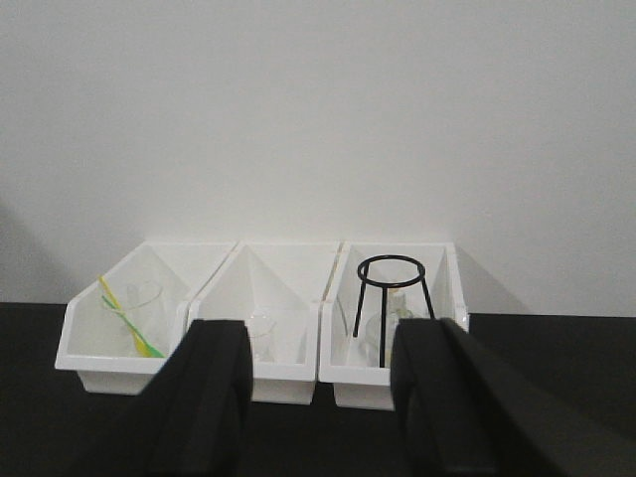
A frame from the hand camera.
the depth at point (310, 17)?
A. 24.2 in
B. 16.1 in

A

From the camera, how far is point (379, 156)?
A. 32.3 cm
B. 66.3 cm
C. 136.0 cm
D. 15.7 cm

B

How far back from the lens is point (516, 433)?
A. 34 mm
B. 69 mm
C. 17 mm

B

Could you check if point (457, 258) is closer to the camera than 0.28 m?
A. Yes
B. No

B

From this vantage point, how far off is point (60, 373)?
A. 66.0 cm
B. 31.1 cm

A

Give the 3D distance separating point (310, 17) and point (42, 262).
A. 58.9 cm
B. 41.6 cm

A

